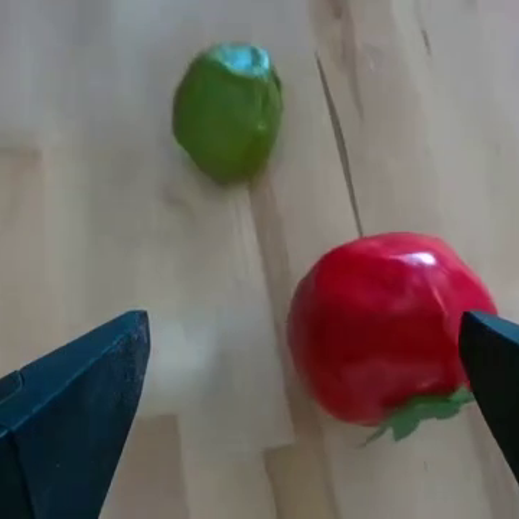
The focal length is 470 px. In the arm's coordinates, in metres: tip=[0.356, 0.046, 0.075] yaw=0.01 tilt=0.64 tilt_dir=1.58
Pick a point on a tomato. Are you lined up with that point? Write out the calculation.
Tomato: pixel (384, 296)
Where the gripper would land if lowered straight down: (305, 353)
Offset right in the image ≈ 0.021 m
Offset up in the image ≈ 0.015 m
Image right, in the arm's axes = (cos(yaw), sin(yaw)) = (cos(0.01), sin(0.01)) = (1.000, 0.010)
Image up, in the arm's axes = (-sin(yaw), cos(yaw)) = (-0.010, 1.000)
Move = offset right × image right + offset up × image up = 0.021 × (1.000, 0.010) + 0.015 × (-0.010, 1.000) = (0.021, 0.015) m
New position = tip + move = (0.356, 0.046) + (0.021, 0.015) = (0.377, 0.061) m
Distance to move = √(0.021² + 0.015²) = 0.026 m
Lined up (within 0.02 m)? 0.026 ≥ 0.02, so no
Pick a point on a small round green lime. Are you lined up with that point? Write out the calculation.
Small round green lime: pixel (227, 110)
Where the gripper would land if lowered straight down: (305, 353)
Offset right in the image ≈ -0.026 m
Offset up in the image ≈ 0.087 m
Image right, in the arm's axes = (cos(yaw), sin(yaw)) = (cos(0.01), sin(0.01)) = (1.000, 0.010)
Image up, in the arm's axes = (-sin(yaw), cos(yaw)) = (-0.010, 1.000)
Move = offset right × image right + offset up × image up = -0.026 × (1.000, 0.010) + 0.087 × (-0.010, 1.000) = (-0.027, 0.087) m
New position = tip + move = (0.356, 0.046) + (-0.027, 0.087) = (0.329, 0.133) m
Distance to move = √((-0.027)² + 0.087²) = 0.091 m
Lined up (within 0.02 m)? 0.091 ≥ 0.02, so no
